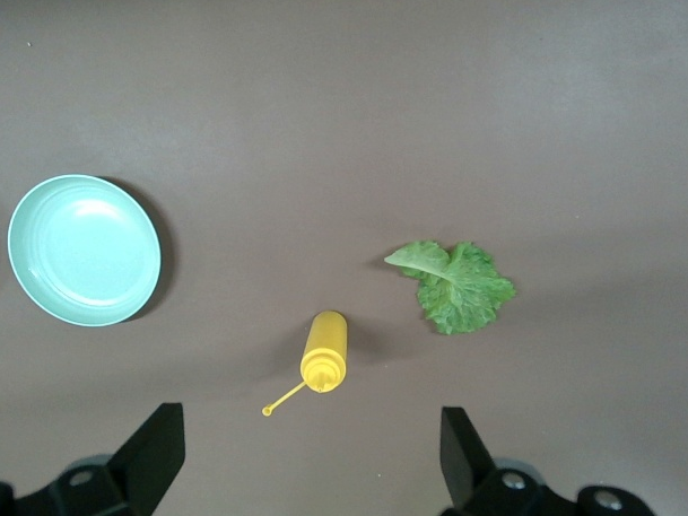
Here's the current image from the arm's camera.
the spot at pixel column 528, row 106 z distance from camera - 53 centimetres
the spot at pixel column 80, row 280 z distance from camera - 58 centimetres
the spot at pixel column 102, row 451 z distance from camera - 64 centimetres
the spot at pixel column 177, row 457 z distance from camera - 14 centimetres
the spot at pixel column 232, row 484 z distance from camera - 64 centimetres
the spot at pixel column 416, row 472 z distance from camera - 63 centimetres
